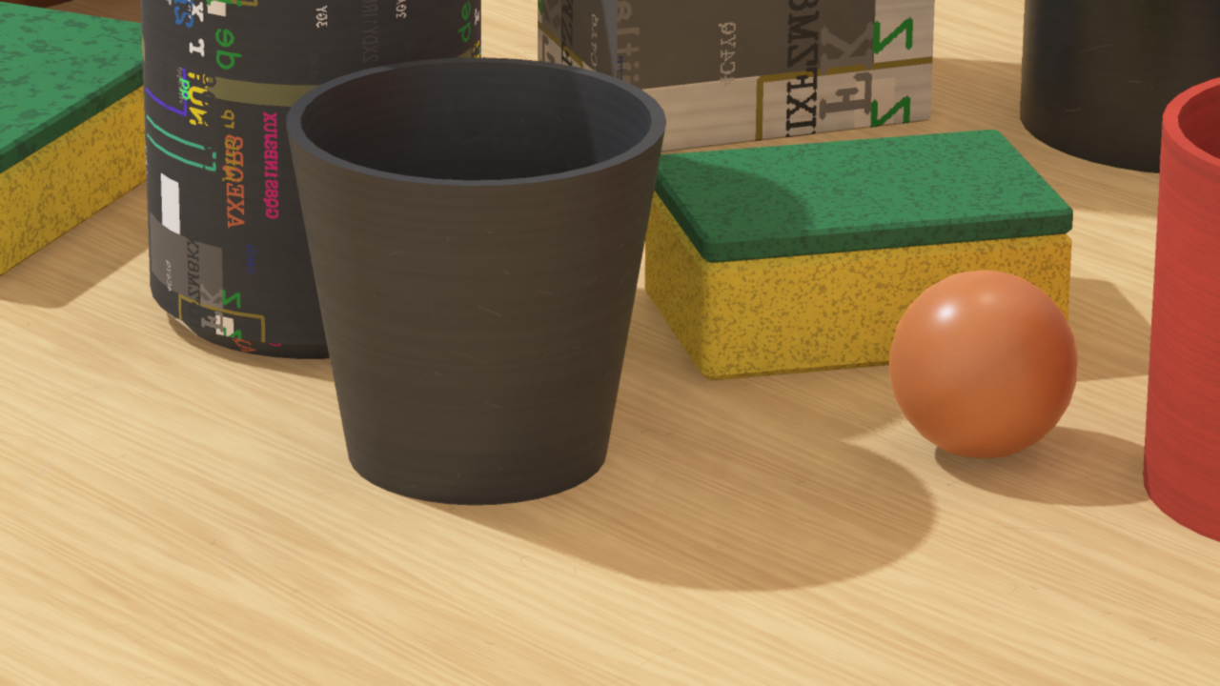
<question>The ball @ (984, 364) to the sponge @ (839, 244), how far?</question>
<answer>approx 2.6in</answer>
<question>What's the depth to the cup @ (477, 272)?</question>
<answer>Roughly 37.0in from the viewpoint.</answer>
<question>Depth of the ball @ (984, 364) from the viewer?</question>
<answer>Close to 38.1in.</answer>
<question>In this photo, does the sponge @ (839, 244) lie less than 90in from the point the shot was taken from? Reply YES or NO.</question>
<answer>YES</answer>
<question>distance camera the surface at (1115, 399)</question>
<answer>Somewhere near 40.3in.</answer>
<question>What's the range from the camera to the surface at (1146, 12)?</question>
<answer>Looks like 44.9in.</answer>
<question>How far is it from the cup @ (477, 272) over to the surface at (1059, 55)?</question>
<answer>They're about 10.5in apart.</answer>
<question>Work out whether the surface at (988, 55) or the surface at (242, 94) is the more distant one.</question>
<answer>Farther: the surface at (988, 55)</answer>
